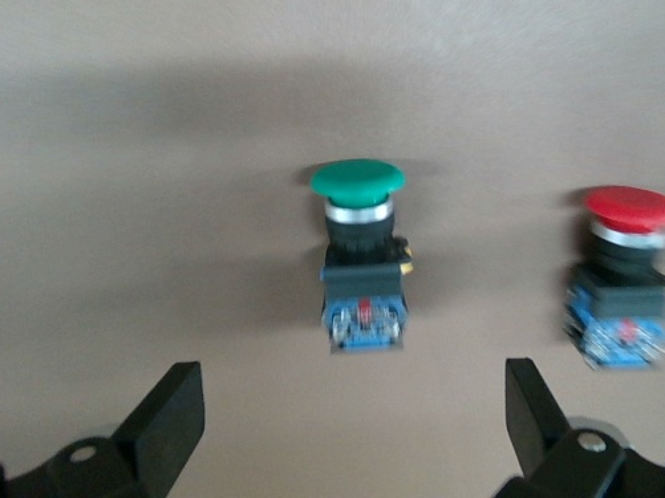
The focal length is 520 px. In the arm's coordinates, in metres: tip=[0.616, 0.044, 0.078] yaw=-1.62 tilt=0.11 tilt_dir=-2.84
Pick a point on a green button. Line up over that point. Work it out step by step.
Green button: pixel (357, 259)
Going straight down, the gripper lands at: (356, 302)
Offset right in the picture ≈ 0.001 m
Offset up in the picture ≈ 0.015 m
Picture right, in the arm's axes = (cos(yaw), sin(yaw)) = (cos(-1.62), sin(-1.62)) = (-0.049, -0.999)
Picture up, in the arm's axes = (-sin(yaw), cos(yaw)) = (0.999, -0.049)
Move = offset right × picture right + offset up × picture up = 0.001 × (-0.049, -0.999) + 0.015 × (0.999, -0.049) = (0.015, -0.002) m
New position = tip + move = (0.616, 0.044) + (0.015, -0.002) = (0.631, 0.042) m
Distance to move = √(0.015² + (-0.002)²) = 0.015 m
Lined up to begin with (within 0.02 m)? 0.015 < 0.02, so yes
